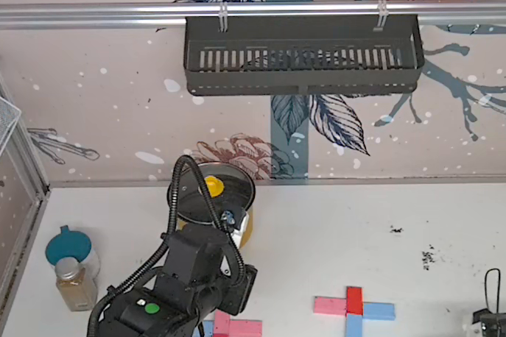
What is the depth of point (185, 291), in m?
0.607
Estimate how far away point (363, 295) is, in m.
1.033
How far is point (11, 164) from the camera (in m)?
1.183
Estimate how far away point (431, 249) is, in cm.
111.5
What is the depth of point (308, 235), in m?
1.139
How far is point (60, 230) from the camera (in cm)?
105.3
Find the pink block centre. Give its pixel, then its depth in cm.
(239, 327), 98.0 cm
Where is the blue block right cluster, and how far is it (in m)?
(387, 312), 1.000 m
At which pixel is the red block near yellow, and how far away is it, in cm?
(354, 302), 101.9 cm
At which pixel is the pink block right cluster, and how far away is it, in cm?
(322, 304), 101.5 cm
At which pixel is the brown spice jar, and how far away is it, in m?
(76, 280), 0.963 m
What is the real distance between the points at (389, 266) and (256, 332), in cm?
31.3
